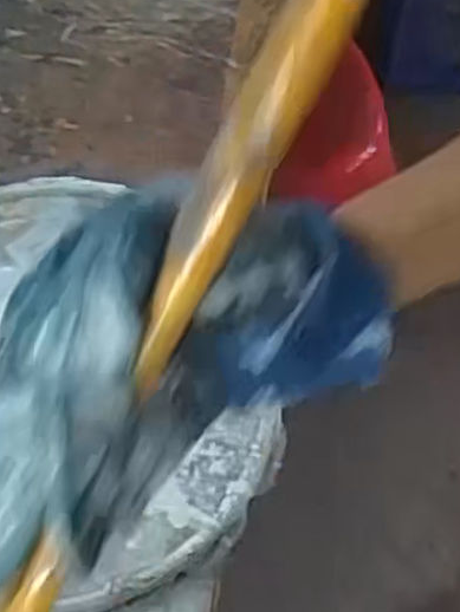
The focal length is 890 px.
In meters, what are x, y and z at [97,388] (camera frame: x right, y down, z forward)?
(-0.026, 0.016, 0.171)

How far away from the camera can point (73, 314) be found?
0.170 m

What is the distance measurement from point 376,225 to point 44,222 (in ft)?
1.263

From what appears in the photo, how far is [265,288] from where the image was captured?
0.709 ft

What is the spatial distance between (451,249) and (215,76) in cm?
45.2

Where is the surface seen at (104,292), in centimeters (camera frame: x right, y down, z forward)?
(-2.4, -0.3, 17.1)

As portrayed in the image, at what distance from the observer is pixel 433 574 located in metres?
1.263

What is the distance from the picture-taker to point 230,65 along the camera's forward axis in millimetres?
707

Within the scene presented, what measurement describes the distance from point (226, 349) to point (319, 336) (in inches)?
1.20

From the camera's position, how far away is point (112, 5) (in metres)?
0.737

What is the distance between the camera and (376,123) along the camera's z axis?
3.481 ft

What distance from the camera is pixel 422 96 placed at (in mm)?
1704

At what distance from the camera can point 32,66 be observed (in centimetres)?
70.4

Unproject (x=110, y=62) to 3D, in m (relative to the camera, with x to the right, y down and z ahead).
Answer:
(-0.097, -0.198, 0.709)

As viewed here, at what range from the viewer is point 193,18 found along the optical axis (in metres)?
0.732
